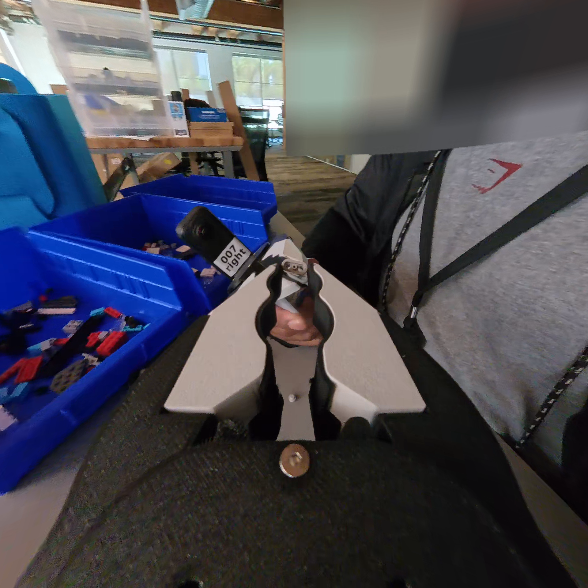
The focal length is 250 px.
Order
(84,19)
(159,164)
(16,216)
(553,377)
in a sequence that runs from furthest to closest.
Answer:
(159,164) → (84,19) → (16,216) → (553,377)

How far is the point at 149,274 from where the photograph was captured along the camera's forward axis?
296 millimetres

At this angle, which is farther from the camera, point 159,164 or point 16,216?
point 159,164

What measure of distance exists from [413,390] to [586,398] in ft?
0.86

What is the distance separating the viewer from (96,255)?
31.6cm

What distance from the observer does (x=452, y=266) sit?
265 mm

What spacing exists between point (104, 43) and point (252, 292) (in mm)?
1788

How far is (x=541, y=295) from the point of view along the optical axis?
213 millimetres

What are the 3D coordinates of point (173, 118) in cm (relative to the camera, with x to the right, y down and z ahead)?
(-63.0, -92.0, 129.2)

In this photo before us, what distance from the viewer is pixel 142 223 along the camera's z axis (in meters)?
0.53

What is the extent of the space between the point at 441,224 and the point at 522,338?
0.455ft

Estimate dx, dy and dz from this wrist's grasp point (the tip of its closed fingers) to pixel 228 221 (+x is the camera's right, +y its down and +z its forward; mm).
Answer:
(-128, -126, 332)

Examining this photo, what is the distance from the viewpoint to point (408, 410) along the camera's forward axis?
2.50 inches

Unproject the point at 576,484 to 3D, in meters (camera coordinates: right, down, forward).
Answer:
(0.242, 0.163, 0.211)

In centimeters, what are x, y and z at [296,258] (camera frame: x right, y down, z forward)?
(0.2, -2.5, 17.4)

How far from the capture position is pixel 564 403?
0.22 meters

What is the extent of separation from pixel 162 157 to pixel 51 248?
9.646ft

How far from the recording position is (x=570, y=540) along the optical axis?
0.605 feet

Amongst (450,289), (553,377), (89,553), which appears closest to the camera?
(89,553)

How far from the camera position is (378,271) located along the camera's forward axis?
0.43 metres

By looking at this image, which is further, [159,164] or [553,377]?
[159,164]

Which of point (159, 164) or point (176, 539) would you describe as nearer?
point (176, 539)

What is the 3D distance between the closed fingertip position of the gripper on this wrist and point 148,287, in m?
0.24

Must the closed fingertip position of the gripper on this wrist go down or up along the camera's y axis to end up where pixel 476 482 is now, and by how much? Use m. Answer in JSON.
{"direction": "down", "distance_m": 0.055}

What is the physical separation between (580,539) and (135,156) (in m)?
5.79

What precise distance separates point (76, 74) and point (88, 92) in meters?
0.07

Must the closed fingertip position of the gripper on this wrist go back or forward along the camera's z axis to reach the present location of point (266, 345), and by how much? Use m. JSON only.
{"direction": "back", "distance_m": 0.070}
